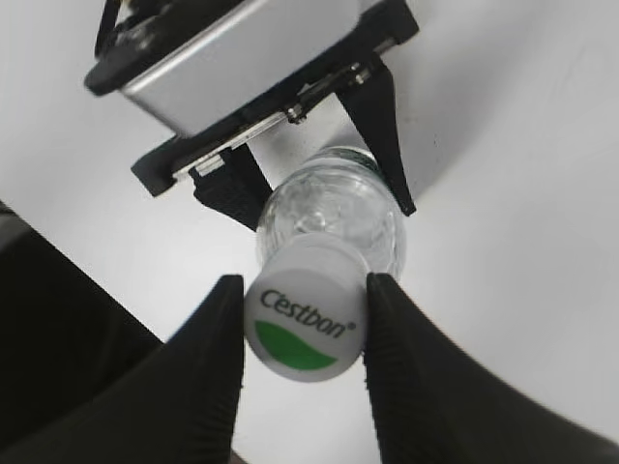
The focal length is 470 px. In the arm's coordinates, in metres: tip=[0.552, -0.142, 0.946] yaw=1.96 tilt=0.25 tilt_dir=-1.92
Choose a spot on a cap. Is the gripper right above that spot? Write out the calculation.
Cap: at (305, 322)
Going straight down, the gripper lands at: (307, 313)
Gap right in the image ≈ 0.002 m
Gap up in the image ≈ 0.006 m
Image right, in the arm's axes = (cos(yaw), sin(yaw)) = (cos(1.96), sin(1.96)) = (-0.379, 0.925)
Image up, in the arm's axes = (-sin(yaw), cos(yaw)) = (-0.925, -0.379)
Move = gap right × image right + gap up × image up = 0.002 × (-0.379, 0.925) + 0.006 × (-0.925, -0.379) = (-0.006, 0.000) m
Target = tip + move = (0.552, -0.142) + (-0.006, 0.000) = (0.546, -0.142) m
Distance to move = √((-0.006)² + 0.000²) = 0.006 m
Lined up (within 0.02 m)? 0.006 < 0.02, so yes
